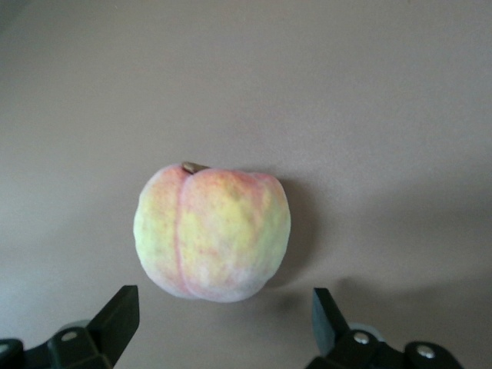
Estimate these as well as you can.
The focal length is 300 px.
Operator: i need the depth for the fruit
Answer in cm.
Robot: Approx. 12.5 cm.
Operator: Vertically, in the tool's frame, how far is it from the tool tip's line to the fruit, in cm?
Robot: Up by 4.7 cm.
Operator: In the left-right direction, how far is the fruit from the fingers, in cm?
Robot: Left by 0.4 cm.
